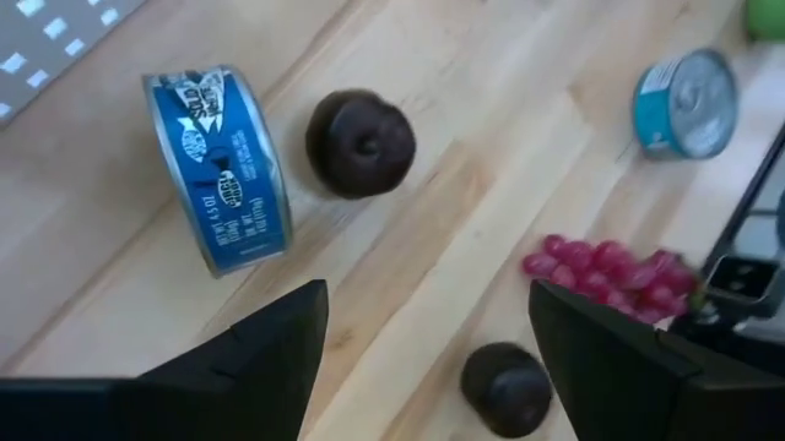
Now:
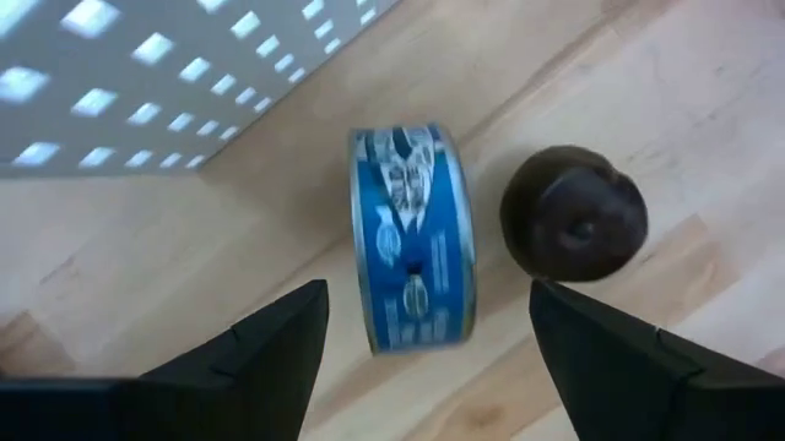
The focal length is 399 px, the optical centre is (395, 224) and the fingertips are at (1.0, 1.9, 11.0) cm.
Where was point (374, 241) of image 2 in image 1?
[181, 146]
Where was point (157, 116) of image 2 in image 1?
out of view
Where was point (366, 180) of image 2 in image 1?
[164, 102]
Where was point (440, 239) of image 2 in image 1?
[241, 137]
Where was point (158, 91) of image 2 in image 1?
out of view
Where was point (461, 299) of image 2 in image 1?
[272, 191]
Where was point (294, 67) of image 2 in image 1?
[70, 37]
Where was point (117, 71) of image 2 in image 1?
out of view
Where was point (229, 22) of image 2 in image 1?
out of view
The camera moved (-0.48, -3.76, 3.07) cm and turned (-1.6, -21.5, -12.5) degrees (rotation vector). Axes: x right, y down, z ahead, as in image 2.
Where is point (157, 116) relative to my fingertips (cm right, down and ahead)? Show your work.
In image 1: out of view, so can't triangulate
Depth by eye ≈ 12.4 cm
Right of the camera = (x − centre x) × depth / focal length = (157 − 395) × 12.4 / 399 = -7.4 cm
Down from the camera = (y − centre y) × depth / focal length = (116 − 224) × 12.4 / 399 = -3.4 cm
Offset = (right, down, depth) − fingertips = (-7.4, -3.4, 12.4) − (1.0, 1.9, 11.0) = (-8.4, -5.3, 1.4) cm
Would closing now pinch that exact spot? no
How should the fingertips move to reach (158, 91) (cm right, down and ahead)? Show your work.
In image 1: out of view, so can't triangulate
Depth by eye ≈ 11.2 cm
Right of the camera = (x − centre x) × depth / focal length = (158 − 395) × 11.2 / 399 = -6.7 cm
Down from the camera = (y − centre y) × depth / focal length = (91 − 224) × 11.2 / 399 = -3.7 cm
Offset = (right, down, depth) − fingertips = (-6.7, -3.7, 11.2) − (1.0, 1.9, 11.0) = (-7.7, -5.6, 0.2) cm
Would closing now pinch that exact spot? no
